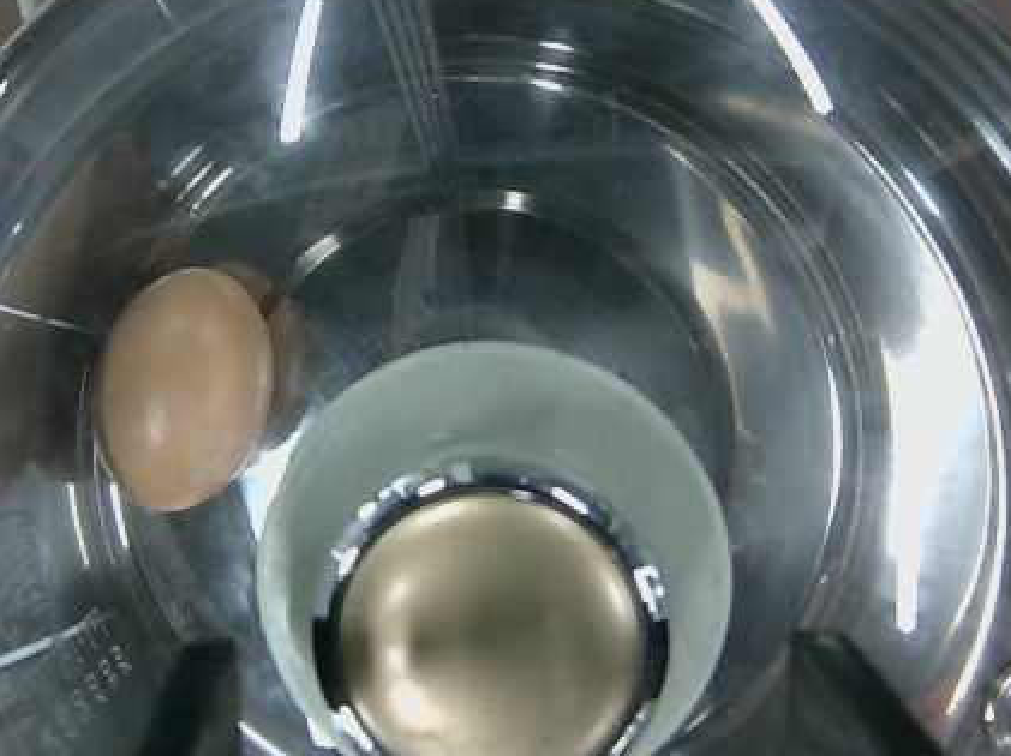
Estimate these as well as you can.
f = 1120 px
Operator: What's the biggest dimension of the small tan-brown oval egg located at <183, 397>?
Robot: roughly 5.7cm
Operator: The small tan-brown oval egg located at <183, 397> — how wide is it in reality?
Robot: roughly 4.0cm
